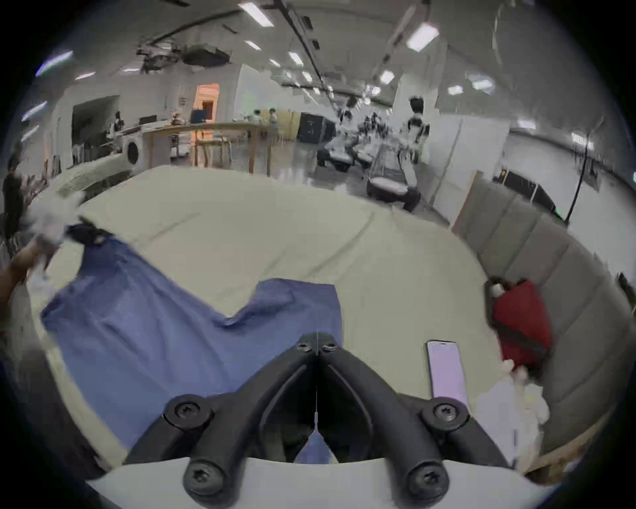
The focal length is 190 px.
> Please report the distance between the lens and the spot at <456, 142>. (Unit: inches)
81.0 in.
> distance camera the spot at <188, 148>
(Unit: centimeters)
304.1 cm.
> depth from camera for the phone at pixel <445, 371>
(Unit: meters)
0.244 m.
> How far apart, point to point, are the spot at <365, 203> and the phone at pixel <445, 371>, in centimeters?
76.7 cm.
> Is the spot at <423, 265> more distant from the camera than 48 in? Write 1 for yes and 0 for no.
0
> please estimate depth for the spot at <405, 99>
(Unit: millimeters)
3757 mm.
